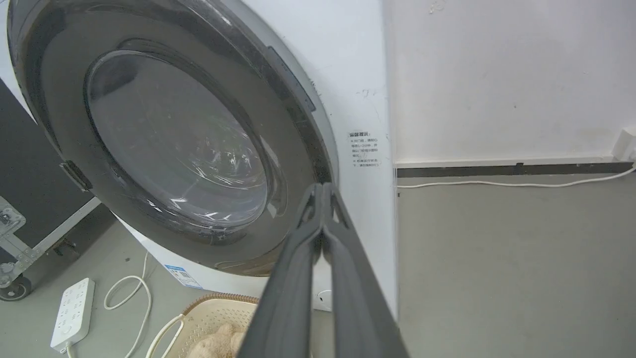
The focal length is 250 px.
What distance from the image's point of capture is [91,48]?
0.27 m

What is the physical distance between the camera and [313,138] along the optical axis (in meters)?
0.23

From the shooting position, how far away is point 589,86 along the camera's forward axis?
603 millimetres

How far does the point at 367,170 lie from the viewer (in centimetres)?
28.6

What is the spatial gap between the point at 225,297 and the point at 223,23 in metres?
0.51

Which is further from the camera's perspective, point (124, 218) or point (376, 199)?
point (124, 218)

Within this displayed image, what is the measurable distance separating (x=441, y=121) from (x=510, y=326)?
55.8cm

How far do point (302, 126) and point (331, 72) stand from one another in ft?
0.19

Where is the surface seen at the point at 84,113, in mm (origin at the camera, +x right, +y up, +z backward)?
(-350, 94, -353)

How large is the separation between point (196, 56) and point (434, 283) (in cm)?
66.7

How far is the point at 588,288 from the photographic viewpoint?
502 mm

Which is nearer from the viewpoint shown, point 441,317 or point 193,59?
point 193,59

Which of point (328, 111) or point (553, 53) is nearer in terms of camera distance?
point (328, 111)

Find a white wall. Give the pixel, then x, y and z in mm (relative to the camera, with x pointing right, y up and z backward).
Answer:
(497,74), at (484, 274, -643)

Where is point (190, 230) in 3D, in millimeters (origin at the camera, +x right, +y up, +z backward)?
(-236, -101, -450)

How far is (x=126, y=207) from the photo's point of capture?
1.448 ft

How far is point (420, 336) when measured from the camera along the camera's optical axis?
1.689ft

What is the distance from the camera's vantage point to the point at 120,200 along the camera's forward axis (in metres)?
0.44
